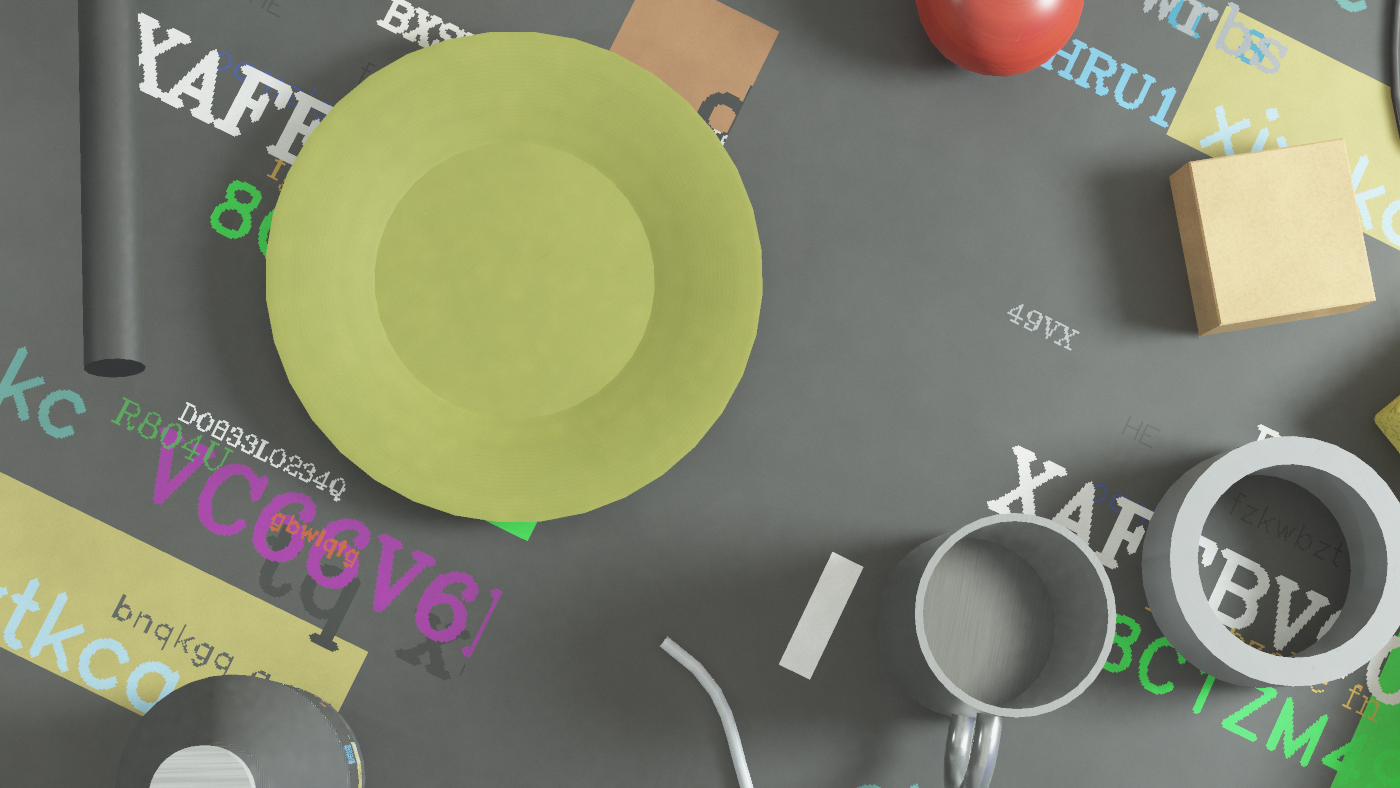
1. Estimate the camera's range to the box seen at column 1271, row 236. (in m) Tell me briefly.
Close to 1.169 meters.
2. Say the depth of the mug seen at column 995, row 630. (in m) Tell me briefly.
It's 1.172 meters away.
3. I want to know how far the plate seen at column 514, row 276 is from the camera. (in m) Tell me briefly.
Roughly 1.172 meters.
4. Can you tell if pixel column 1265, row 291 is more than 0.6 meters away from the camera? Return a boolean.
true
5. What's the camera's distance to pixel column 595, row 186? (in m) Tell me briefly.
About 1.179 meters from the camera.
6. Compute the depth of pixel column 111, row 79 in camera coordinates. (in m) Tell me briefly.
1.066 meters from the camera.
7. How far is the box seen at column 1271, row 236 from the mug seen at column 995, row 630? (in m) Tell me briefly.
0.193 meters or so.
